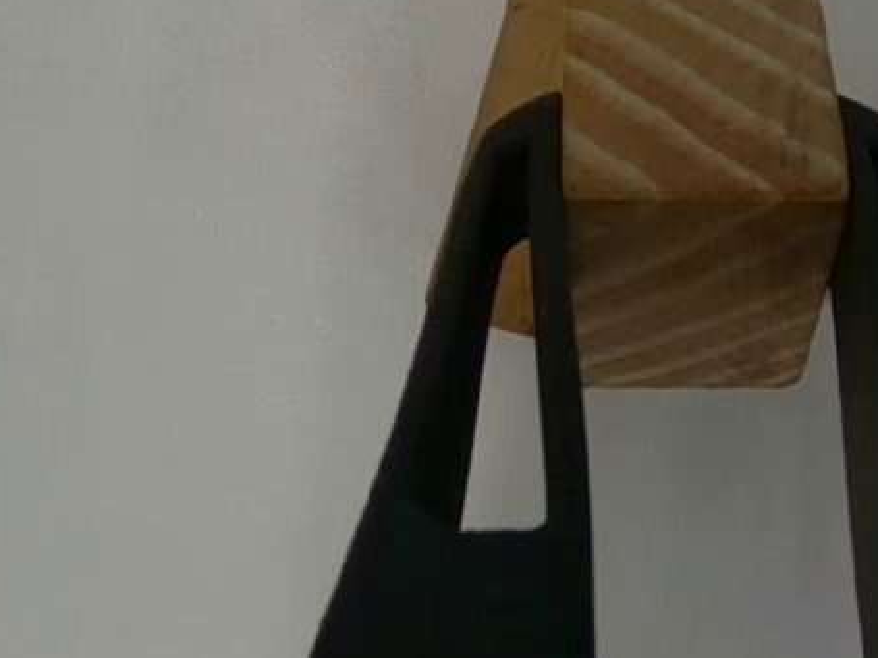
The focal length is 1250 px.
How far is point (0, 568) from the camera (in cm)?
20.2
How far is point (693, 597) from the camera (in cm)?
20.9
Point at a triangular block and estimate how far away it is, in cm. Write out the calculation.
Position in the image: (701, 126)
Endpoints: (564, 168), (845, 140)
Size in pixels = sqrt((845 - 564)**2 + (168 - 140)**2) = 282 px
True size ~ 2.6 cm
Depth = focal length * true size / size in pixels = 1250 * 2.6 / 282 = 11.5 cm
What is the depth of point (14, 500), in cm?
20.1
